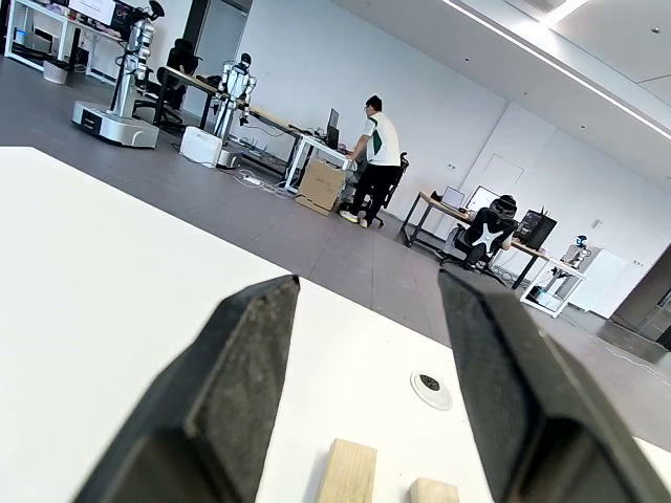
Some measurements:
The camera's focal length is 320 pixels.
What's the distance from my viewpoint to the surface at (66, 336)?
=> 10.2in
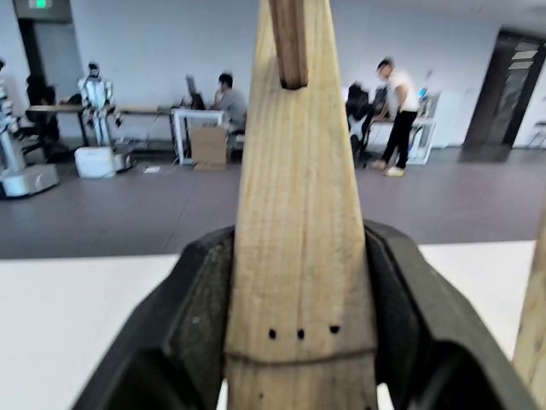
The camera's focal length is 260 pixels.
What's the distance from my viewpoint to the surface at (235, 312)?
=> 2.9in
